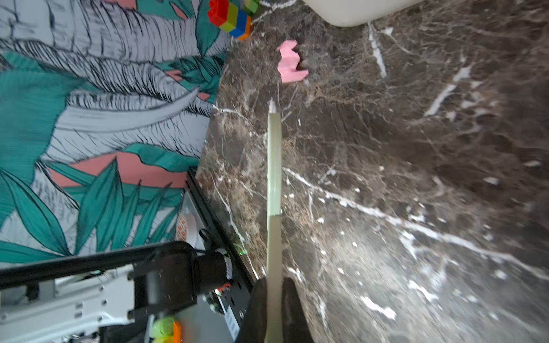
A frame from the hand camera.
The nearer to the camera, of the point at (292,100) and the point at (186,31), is the point at (292,100).
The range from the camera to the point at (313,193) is 0.25 m.
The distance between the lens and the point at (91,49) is 0.36 m.
